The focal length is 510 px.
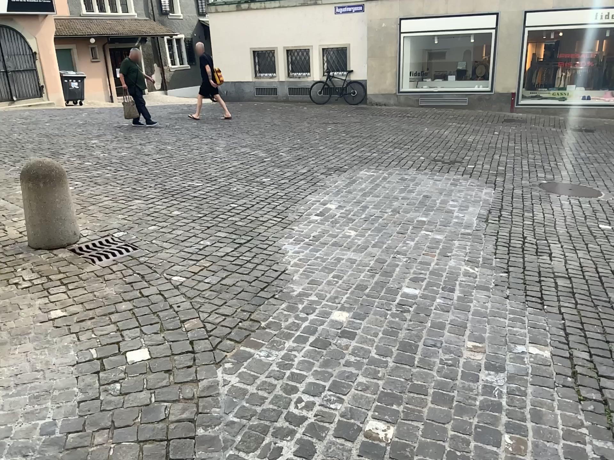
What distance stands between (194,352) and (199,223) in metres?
2.21

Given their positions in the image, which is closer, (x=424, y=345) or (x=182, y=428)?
(x=182, y=428)

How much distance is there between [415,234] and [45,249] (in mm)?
3128

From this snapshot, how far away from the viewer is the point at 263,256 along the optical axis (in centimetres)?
396

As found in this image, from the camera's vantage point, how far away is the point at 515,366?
8.63 ft

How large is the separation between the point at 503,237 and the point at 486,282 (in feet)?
3.92

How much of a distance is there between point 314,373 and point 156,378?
29.7 inches

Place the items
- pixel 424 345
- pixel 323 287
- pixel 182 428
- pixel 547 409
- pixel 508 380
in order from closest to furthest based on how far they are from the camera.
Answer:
pixel 182 428, pixel 547 409, pixel 508 380, pixel 424 345, pixel 323 287

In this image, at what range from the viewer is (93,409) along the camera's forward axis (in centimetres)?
220

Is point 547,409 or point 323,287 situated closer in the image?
point 547,409

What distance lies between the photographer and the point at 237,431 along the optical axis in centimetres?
210

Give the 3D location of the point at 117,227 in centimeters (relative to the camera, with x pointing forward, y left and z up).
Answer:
(455, 164, 2)

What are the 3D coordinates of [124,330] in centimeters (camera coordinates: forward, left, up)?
(284, 98, -56)

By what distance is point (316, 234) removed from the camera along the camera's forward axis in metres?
4.52

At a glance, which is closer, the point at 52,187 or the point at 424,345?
the point at 424,345

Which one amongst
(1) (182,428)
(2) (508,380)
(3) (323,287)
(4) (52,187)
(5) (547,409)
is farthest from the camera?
(4) (52,187)

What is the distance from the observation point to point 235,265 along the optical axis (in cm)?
376

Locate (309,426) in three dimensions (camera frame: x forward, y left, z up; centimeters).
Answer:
(214, -3, -82)

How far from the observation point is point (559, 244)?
15.2ft

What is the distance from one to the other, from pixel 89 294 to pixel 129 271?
16.3 inches

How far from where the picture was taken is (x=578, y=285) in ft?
12.2

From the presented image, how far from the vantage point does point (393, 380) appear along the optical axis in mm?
2482

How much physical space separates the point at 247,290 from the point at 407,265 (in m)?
1.30
